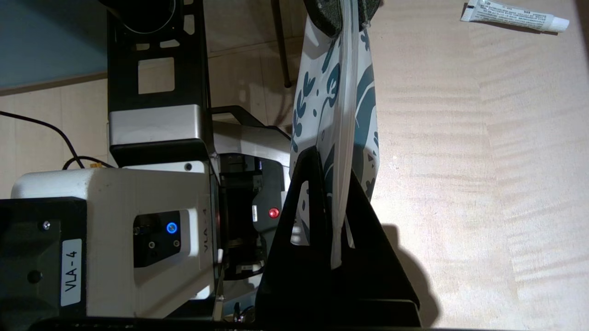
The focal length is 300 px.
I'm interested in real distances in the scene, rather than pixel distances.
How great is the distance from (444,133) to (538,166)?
0.241 ft

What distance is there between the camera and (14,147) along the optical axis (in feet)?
3.88

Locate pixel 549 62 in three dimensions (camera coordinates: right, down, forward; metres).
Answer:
(0.199, -0.083, 0.234)

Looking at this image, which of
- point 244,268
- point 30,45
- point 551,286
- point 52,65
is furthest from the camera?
point 52,65

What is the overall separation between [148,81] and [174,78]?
43 mm

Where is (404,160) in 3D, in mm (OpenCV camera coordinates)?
(86, -6, 240)

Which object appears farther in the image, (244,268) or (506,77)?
(244,268)

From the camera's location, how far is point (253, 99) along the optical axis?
106.4 cm

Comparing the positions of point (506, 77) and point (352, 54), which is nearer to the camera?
point (352, 54)

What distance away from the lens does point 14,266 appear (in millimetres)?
181

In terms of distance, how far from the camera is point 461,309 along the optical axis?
0.738 ft

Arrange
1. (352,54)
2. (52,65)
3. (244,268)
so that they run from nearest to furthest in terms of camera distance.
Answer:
(352,54) < (244,268) < (52,65)

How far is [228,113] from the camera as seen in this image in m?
0.84

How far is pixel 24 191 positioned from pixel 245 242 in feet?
2.09

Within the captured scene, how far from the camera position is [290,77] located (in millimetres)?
1051

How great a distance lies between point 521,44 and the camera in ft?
0.78

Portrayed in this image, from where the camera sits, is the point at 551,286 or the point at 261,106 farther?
the point at 261,106

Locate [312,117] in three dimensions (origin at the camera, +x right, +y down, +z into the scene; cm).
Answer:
(0.6, -2.1, 12.6)

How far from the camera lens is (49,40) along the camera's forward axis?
2.915 feet

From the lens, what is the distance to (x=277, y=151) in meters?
0.77

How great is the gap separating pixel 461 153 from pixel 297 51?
93.0 centimetres

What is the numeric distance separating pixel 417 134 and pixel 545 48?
121 mm
